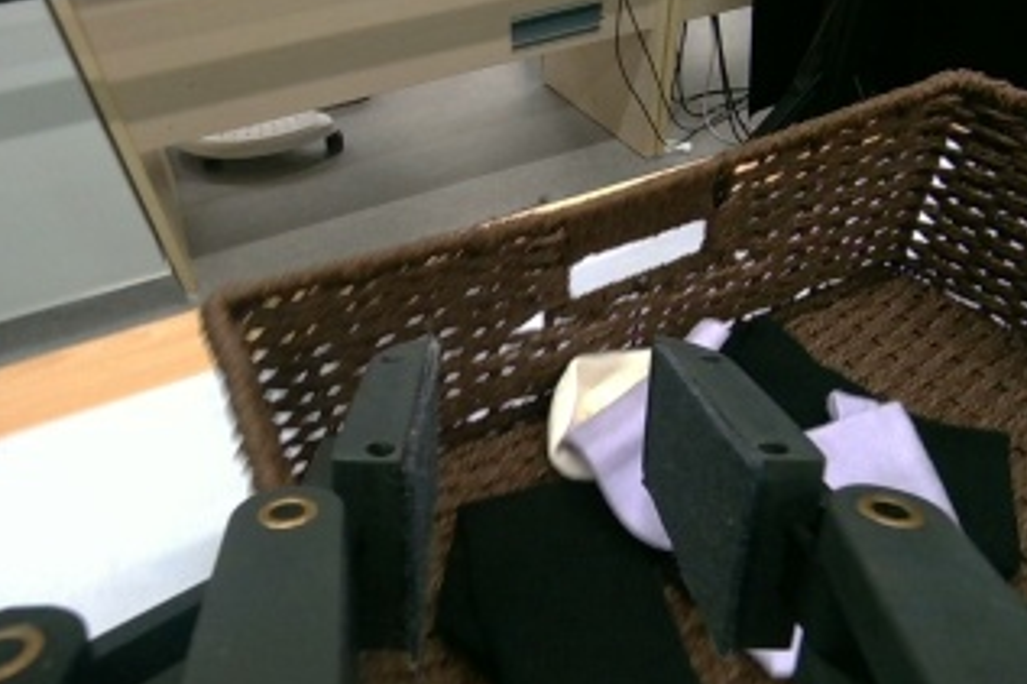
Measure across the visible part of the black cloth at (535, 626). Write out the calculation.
Real size ≈ 8.2 cm
Edge pixels: (462, 651), (659, 586)
Size in pixels = √((659 − 462)² + (651 − 586)²) = 207 px
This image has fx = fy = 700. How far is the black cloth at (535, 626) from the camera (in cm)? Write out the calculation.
Distance from the camera = focal length × real size / size in pixels = 700 × 8.2 / 207 = 27.7 cm
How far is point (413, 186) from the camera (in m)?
1.812
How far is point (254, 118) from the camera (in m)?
1.396
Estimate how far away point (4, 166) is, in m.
1.233
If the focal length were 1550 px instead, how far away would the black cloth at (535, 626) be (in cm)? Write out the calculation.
Distance from the camera = focal length × real size / size in pixels = 1550 × 8.2 / 207 = 61.4 cm
